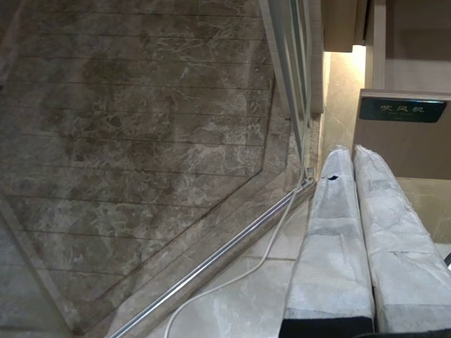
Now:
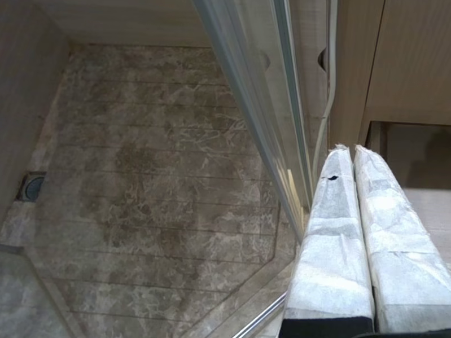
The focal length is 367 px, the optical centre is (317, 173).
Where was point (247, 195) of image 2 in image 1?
[232, 104]
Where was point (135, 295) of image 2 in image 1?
[99, 212]
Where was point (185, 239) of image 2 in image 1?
[160, 152]
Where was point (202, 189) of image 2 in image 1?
[181, 100]
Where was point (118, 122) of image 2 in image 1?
[87, 33]
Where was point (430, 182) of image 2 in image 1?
[445, 54]
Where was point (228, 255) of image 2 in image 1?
[209, 168]
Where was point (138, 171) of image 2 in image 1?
[108, 81]
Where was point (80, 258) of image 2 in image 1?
[38, 173]
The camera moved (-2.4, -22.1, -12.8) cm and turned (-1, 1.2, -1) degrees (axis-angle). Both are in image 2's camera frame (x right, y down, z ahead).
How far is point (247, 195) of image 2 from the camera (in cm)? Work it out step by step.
Match in image 1: (232, 104)
Lens distortion: small
Without the rotation = (232, 104) rotated by (1, -1.2, 1) degrees = (225, 95)
Shift in y = 95 - 195 = -100 px
Pixels from centre = 95 - 173 = -78 px
Depth = (focal length × move down - pixels from centre × move ahead) / shift = (367 × (-22.1) - (-78) × (-12.8)) / (-100) = (-8110.7 - 998.4) / (-100) = -9109.1 / (-100) = 91.1 cm
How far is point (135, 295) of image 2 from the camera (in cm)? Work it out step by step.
Match in image 1: (99, 212)
Lens distortion: small
Without the rotation = (99, 212) rotated by (1, -1.2, 1) degrees = (88, 202)
Shift in y = 202 - 295 = -93 px
Pixels from centre = 202 - 173 = 29 px
Depth = (focal length × move down - pixels from centre × move ahead) / shift = (367 × (-22.1) - 29 × (-12.8)) / (-93) = (-8110.7 - (-371.2)) / (-93) = -7739.5 / (-93) = 83.2 cm
